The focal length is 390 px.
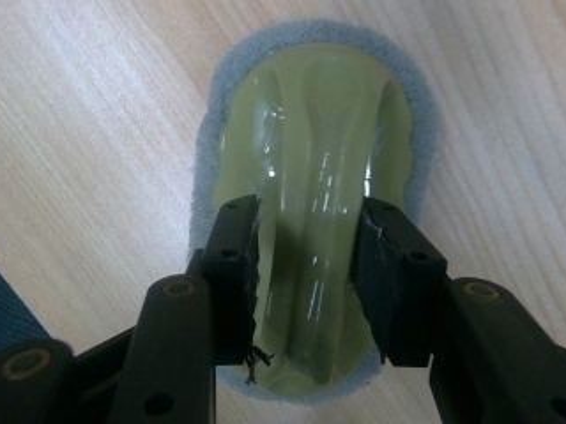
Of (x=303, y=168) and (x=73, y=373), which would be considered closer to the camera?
(x=73, y=373)

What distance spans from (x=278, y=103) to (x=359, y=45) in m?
0.07

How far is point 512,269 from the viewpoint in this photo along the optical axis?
0.16 meters

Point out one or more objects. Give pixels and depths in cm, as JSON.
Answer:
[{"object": "scrubber", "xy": [319, 115], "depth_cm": 8.9}]

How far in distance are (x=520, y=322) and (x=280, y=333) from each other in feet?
0.17

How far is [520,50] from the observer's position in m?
0.14

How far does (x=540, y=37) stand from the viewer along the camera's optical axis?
0.463 feet

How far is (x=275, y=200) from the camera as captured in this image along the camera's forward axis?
9.3 cm

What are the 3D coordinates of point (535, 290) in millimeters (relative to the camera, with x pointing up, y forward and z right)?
(-33, 162, 104)

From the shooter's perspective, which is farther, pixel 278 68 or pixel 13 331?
pixel 13 331

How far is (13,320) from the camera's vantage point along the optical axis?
0.707ft

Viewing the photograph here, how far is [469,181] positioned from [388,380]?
9.2 centimetres

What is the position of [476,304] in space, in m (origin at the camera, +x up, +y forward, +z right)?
(-0.016, 0.068, 0.034)

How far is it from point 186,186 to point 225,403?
3.91 inches

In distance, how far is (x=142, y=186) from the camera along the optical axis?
0.15 meters

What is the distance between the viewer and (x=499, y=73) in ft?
0.47

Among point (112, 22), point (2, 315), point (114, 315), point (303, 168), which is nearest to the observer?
point (303, 168)

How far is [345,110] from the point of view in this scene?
0.292 ft
